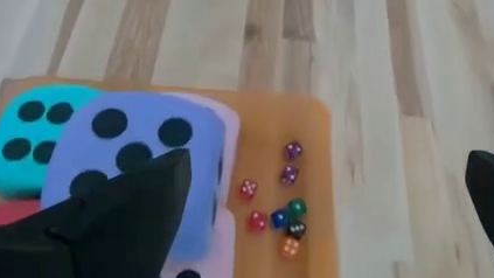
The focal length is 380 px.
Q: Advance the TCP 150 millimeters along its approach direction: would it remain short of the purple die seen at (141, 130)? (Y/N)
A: N
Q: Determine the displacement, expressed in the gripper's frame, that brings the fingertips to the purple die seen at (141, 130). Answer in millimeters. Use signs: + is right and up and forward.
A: [-89, -26, 79]
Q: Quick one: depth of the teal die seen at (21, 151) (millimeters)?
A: 254
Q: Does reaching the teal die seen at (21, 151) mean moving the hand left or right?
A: left
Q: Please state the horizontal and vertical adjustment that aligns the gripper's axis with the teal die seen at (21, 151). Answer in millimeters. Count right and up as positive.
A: [-196, -66]
